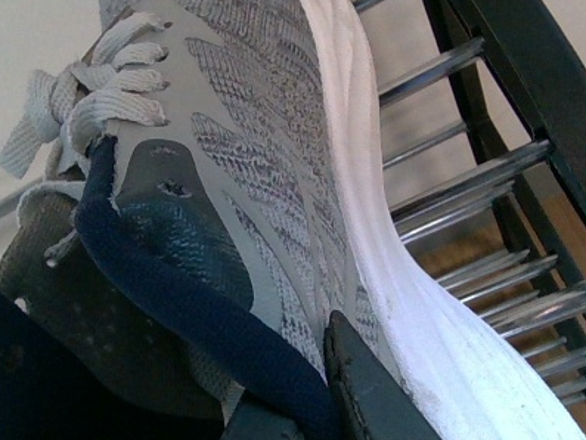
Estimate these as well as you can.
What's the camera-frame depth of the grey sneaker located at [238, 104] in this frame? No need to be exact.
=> ~12 cm
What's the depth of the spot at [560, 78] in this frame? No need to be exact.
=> ~18 cm
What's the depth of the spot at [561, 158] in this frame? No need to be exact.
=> ~19 cm
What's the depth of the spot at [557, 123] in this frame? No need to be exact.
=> ~18 cm
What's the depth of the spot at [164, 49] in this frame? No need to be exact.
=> ~13 cm
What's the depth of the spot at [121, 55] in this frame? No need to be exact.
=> ~12 cm
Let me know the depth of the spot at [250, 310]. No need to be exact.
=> ~8 cm
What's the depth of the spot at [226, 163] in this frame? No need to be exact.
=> ~10 cm
